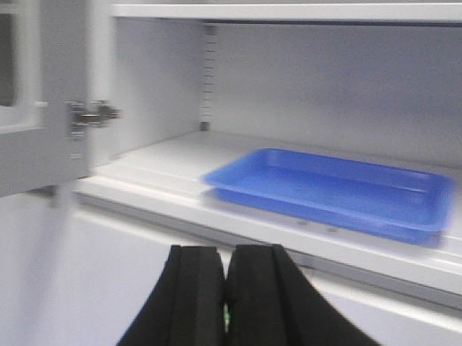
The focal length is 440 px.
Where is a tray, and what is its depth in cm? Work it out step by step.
Pixel: (399, 204)
Edges: (210, 172), (447, 212)
Span in the image = √((447 - 210)² + (212 - 172)²) = 240 px
Real span ≈ 32.4 cm
Distance = focal length · real span / span in the image = 440 · 32.4 / 240 = 59.4 cm
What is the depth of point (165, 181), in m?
0.720
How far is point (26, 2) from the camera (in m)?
0.635
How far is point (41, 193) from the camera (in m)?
0.779
